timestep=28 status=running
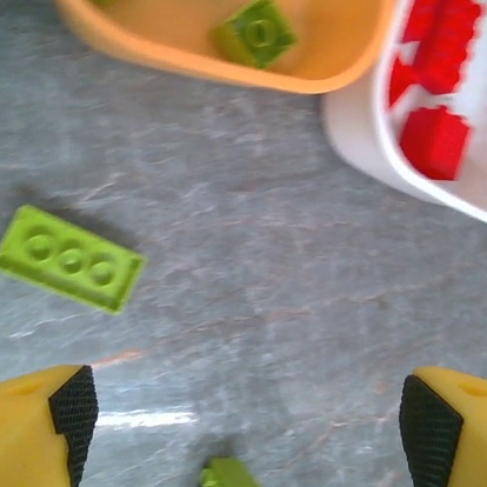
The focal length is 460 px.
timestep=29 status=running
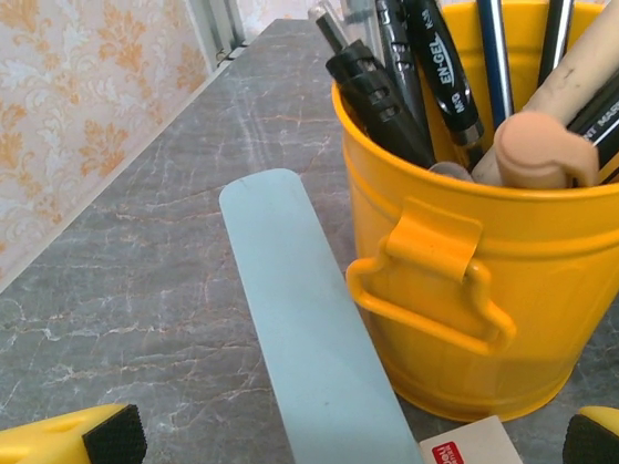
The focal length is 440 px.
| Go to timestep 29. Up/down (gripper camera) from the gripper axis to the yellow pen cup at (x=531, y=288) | Up. |
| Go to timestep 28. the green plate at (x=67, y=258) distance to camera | 0.221 m. |
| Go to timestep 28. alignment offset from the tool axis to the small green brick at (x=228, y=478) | Left by 0.011 m, then down by 0.178 m. |
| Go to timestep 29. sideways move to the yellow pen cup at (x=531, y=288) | Right by 0.041 m. |
